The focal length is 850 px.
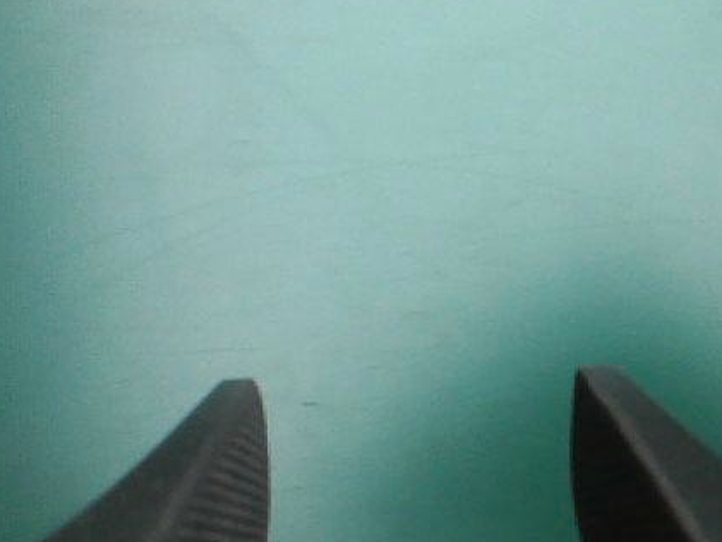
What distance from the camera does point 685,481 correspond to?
0.280 ft

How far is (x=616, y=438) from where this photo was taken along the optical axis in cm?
9.7

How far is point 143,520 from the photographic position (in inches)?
3.33

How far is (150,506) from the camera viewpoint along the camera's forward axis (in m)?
0.087

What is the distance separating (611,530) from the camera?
102 mm

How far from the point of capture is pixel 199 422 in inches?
4.13
